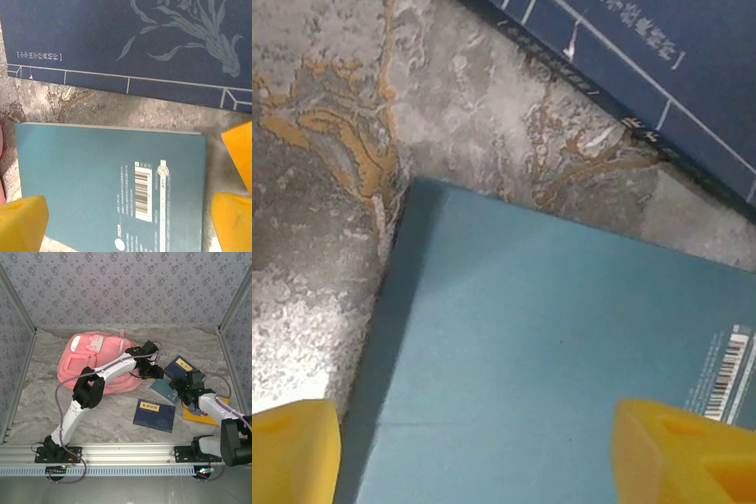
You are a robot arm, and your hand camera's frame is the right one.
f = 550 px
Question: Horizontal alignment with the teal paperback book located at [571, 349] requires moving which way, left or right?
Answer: Right

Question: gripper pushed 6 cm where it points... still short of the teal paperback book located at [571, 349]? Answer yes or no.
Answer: No

